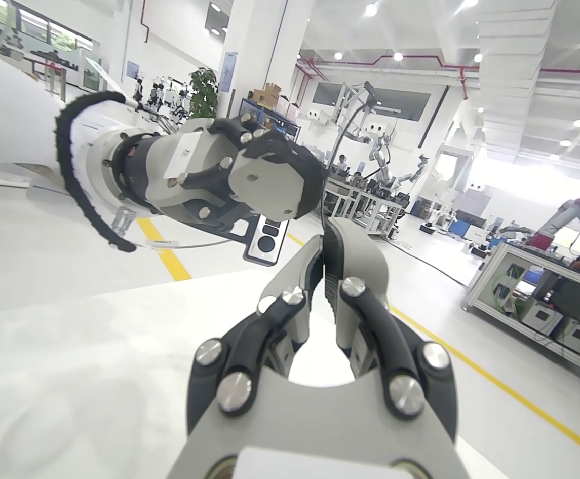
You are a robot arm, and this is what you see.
[request] In terms of depth, which comes first from the camera: the point at (531, 91) or the point at (575, 403)?
[reply] The point at (575, 403)
[request] What's the depth to the point at (266, 13) in feet?
[reply] 13.7 ft
[request] Has the point at (573, 378) got more than 3 ft of space between it and the camera?
[reply] Yes
[request] What distance is the point at (202, 336) from the camera at in feet?
[reply] 1.3 ft
